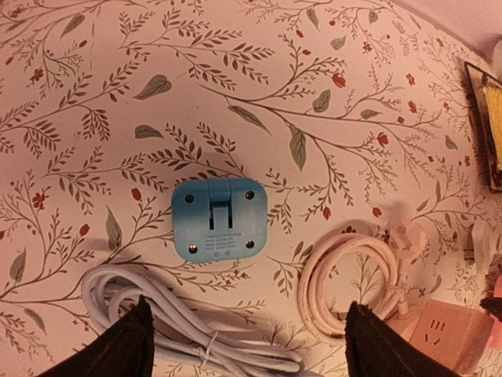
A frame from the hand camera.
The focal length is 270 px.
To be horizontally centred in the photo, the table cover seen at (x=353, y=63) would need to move left.
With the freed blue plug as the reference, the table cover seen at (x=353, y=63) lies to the right in the picture.
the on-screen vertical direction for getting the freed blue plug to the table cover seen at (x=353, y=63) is up
